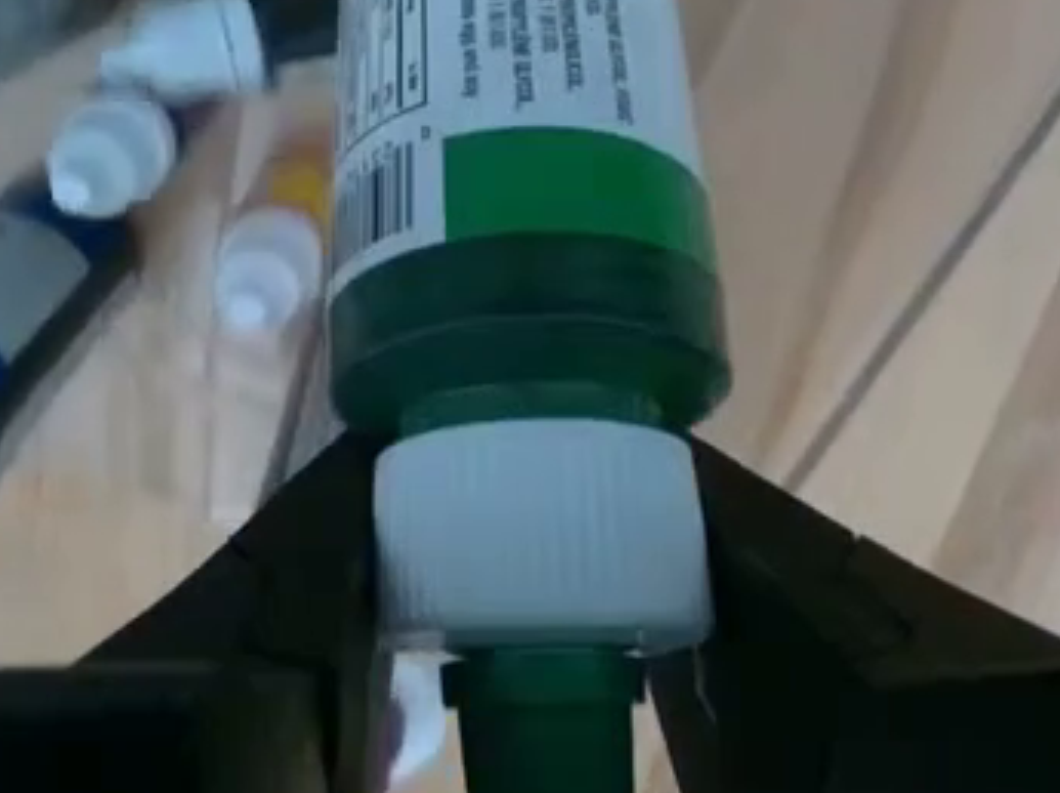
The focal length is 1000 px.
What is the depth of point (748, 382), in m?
0.214
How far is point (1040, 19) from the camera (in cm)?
17.9
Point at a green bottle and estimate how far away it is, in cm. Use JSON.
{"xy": [523, 290], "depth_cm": 7.7}
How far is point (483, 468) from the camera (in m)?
0.075
